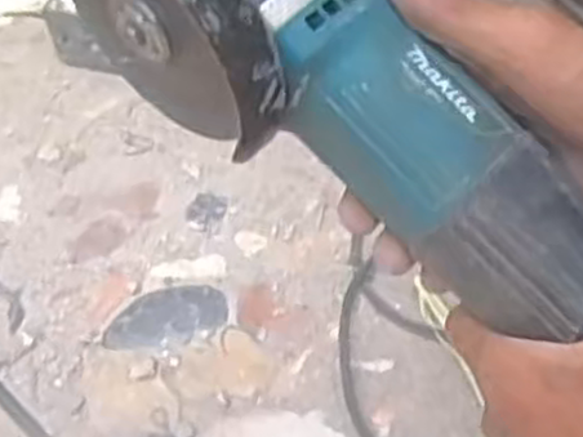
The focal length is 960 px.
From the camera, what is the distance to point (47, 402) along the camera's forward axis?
68.0 centimetres

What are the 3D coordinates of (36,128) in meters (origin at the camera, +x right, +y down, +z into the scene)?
(-0.217, -0.079, 0.867)

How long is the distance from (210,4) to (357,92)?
0.06m

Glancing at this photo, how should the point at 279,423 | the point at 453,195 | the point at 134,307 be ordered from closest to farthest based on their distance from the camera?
the point at 453,195 < the point at 279,423 < the point at 134,307

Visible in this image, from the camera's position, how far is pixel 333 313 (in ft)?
2.23

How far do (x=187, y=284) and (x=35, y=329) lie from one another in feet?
0.36

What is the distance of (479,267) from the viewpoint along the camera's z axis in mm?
333

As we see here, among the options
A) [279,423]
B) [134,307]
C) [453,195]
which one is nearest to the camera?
[453,195]

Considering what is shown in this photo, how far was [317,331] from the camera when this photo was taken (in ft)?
2.21

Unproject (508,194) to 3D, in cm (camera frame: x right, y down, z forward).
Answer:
(7.6, -0.8, 32.7)

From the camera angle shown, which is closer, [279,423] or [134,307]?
[279,423]

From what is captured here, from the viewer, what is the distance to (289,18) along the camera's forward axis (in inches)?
12.93

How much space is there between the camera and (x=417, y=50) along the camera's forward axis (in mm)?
336

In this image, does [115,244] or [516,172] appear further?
[115,244]

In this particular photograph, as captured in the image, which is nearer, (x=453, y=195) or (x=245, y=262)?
(x=453, y=195)

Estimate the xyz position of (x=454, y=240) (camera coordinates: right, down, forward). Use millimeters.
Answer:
(57, 8, 333)

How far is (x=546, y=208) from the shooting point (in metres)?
0.33

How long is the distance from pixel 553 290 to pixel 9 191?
0.59 meters

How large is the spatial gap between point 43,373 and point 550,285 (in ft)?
1.51

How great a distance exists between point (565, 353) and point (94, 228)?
20.31 inches

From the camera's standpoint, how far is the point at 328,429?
626 mm

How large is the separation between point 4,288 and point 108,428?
162mm

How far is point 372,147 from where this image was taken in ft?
1.11
